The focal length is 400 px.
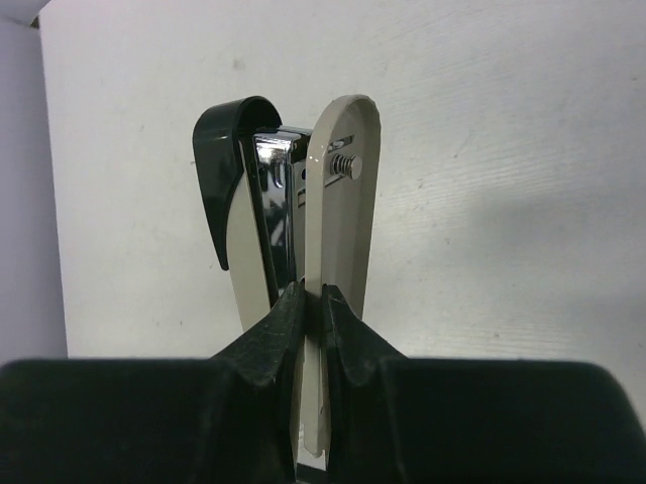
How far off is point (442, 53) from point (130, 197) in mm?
462

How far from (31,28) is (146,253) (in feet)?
1.86

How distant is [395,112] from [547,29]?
122 millimetres

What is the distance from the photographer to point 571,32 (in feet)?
0.88

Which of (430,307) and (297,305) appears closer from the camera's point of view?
(297,305)

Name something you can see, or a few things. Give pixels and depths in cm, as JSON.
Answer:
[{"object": "stapler", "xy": [341, 213], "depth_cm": 14.6}]

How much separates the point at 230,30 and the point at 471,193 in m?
0.33

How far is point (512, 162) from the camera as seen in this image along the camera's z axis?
292 millimetres

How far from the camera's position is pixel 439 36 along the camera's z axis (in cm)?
31.8

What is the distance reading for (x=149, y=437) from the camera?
2.9 centimetres

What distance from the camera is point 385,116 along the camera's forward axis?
1.143 feet

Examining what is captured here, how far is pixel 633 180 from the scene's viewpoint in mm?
253

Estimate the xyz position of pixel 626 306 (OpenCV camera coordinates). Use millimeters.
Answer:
(200, 43, 257)

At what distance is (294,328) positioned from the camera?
0.10m

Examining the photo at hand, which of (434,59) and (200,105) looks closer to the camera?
(434,59)

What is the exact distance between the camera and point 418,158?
0.33m

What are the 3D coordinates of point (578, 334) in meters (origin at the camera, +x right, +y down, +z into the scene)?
(0.179, 0.065, 0.273)

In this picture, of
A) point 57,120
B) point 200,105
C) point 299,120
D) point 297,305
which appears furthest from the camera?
point 57,120
